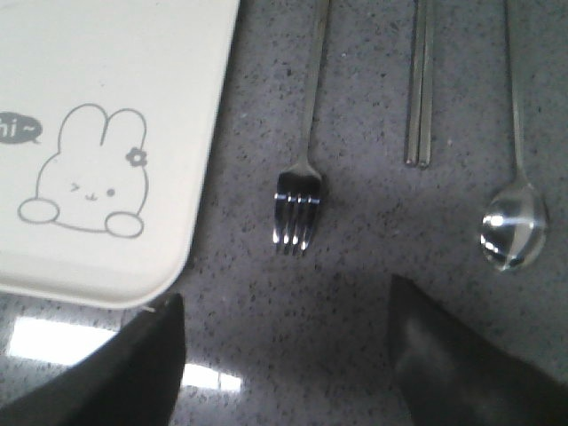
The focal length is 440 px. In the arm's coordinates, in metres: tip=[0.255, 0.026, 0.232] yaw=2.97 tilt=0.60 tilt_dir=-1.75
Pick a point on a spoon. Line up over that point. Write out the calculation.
Spoon: pixel (514, 226)
Spot straight below the gripper: (291, 316)
Gap right in the picture ≈ 0.124 m
Gap up in the picture ≈ 0.046 m
Picture right, in the arm's axes = (cos(yaw), sin(yaw)) = (cos(2.97), sin(2.97)) = (-0.985, 0.171)
Picture up, in the arm's axes = (-sin(yaw), cos(yaw)) = (-0.171, -0.985)
Move = gap right × picture right + gap up × picture up = 0.124 × (-0.985, 0.171) + 0.046 × (-0.171, -0.985) = (-0.130, -0.024) m
Goal = tip + move = (0.255, 0.026) + (-0.130, -0.024) = (0.125, 0.002) m
Distance to move = √((-0.130)² + (-0.024)²) = 0.132 m
Already lined up (within 0.02 m)? 0.132 ≥ 0.02, so no
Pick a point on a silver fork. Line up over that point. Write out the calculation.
Silver fork: pixel (299, 204)
Spot straight below the gripper: (291, 316)
Gap right in the picture ≈ 0.006 m
Gap up in the picture ≈ 0.059 m
Picture right, in the arm's axes = (cos(yaw), sin(yaw)) = (cos(2.97), sin(2.97)) = (-0.985, 0.171)
Picture up, in the arm's axes = (-sin(yaw), cos(yaw)) = (-0.171, -0.985)
Move = gap right × picture right + gap up × picture up = 0.006 × (-0.985, 0.171) + 0.059 × (-0.171, -0.985) = (-0.016, -0.057) m
Goal = tip + move = (0.255, 0.026) + (-0.016, -0.057) = (0.239, -0.031) m
Distance to move = √((-0.016)² + (-0.057)²) = 0.059 m
Already lined up (within 0.02 m)? 0.059 ≥ 0.02, so no
